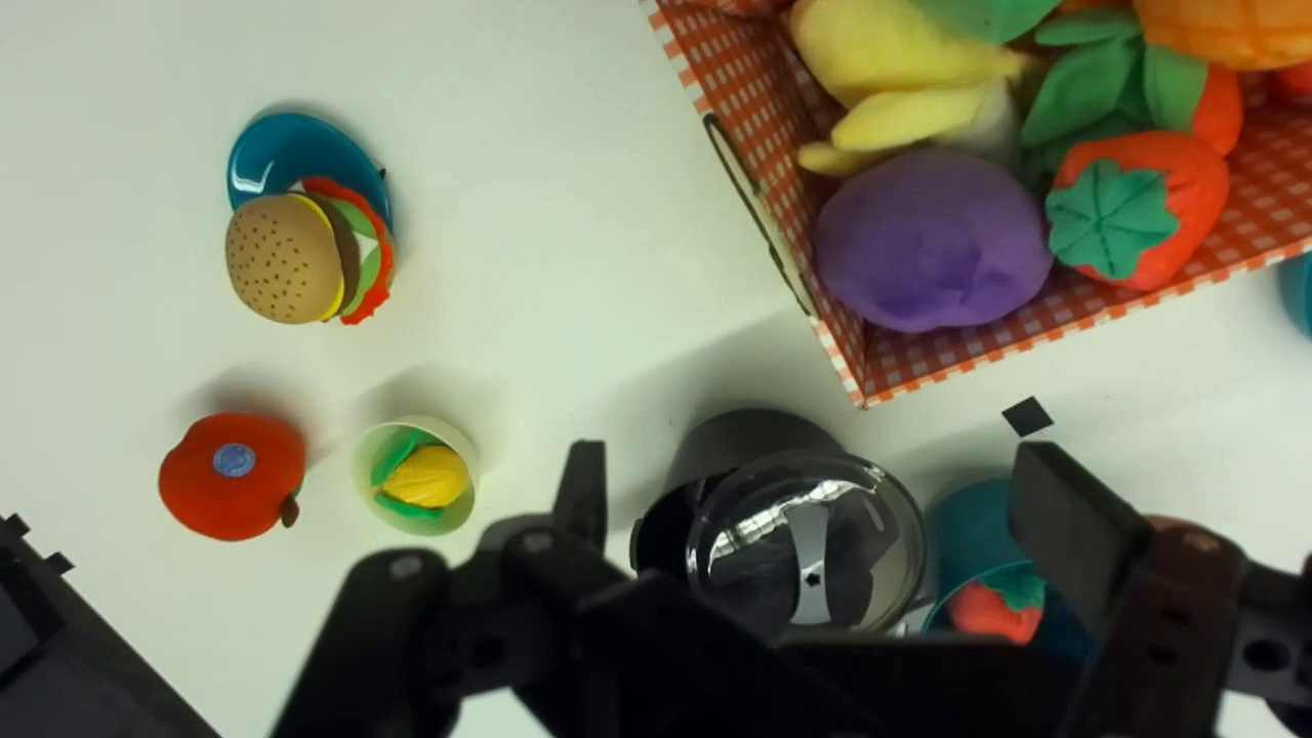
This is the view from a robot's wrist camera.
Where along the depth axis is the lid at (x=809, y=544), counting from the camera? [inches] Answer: 13.3 inches
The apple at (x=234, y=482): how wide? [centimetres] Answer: 6.8 centimetres
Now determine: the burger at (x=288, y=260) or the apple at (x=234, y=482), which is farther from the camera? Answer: The apple
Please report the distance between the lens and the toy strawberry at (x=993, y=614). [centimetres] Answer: 39.1 centimetres
